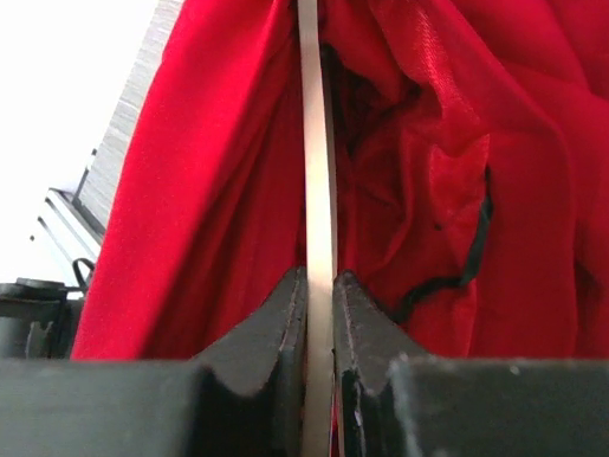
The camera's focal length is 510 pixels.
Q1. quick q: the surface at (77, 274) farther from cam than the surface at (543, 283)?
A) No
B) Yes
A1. B

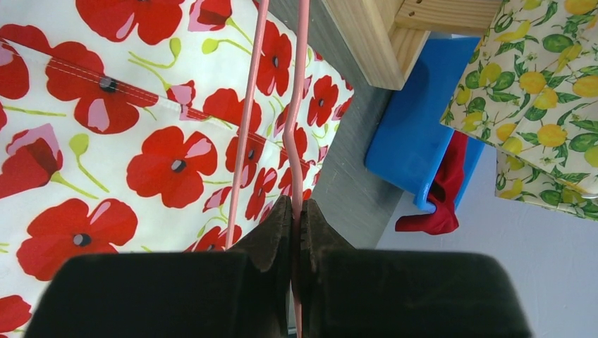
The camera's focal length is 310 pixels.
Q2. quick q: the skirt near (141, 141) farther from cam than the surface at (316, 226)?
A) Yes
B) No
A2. A

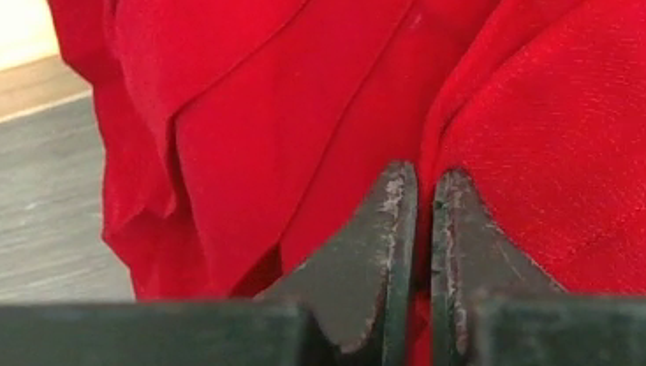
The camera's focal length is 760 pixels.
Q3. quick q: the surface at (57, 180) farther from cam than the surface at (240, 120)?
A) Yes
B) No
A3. A

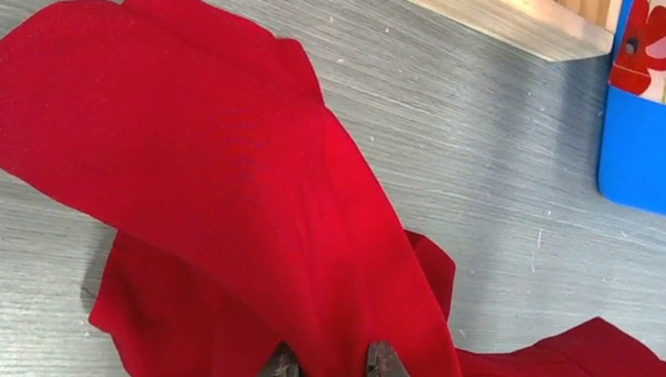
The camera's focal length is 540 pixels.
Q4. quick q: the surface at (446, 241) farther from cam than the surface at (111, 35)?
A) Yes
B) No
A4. A

